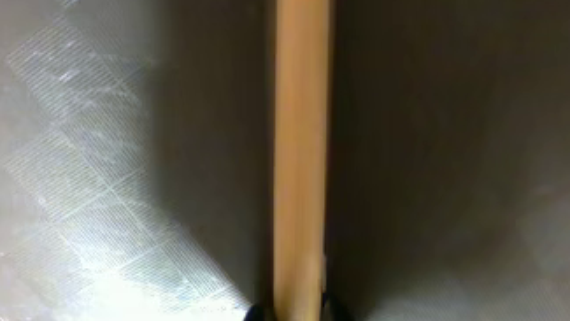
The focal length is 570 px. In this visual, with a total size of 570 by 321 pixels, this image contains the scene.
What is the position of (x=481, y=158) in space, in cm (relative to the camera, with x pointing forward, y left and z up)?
(8.5, -2.9, 0.0)

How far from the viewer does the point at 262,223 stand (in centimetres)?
9.1

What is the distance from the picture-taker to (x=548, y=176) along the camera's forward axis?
85 millimetres

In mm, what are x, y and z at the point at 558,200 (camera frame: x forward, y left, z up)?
(87, -42, -6)

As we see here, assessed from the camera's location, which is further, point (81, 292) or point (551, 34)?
point (81, 292)

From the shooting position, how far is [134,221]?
0.304 ft

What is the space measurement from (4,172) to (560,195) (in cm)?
8.7

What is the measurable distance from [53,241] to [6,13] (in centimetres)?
3.8

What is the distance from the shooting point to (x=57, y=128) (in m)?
0.087

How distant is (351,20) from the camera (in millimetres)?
78

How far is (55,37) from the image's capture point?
81 mm

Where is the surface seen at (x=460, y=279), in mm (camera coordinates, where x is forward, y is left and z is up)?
(93, -29, -19)

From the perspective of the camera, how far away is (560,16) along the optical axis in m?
0.076

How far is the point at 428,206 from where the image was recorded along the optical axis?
88 millimetres

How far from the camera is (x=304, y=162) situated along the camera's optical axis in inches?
3.37

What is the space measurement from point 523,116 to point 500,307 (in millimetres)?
33

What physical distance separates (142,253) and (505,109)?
0.061 meters

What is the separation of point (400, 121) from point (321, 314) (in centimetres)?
3.2

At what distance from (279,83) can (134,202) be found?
31 mm
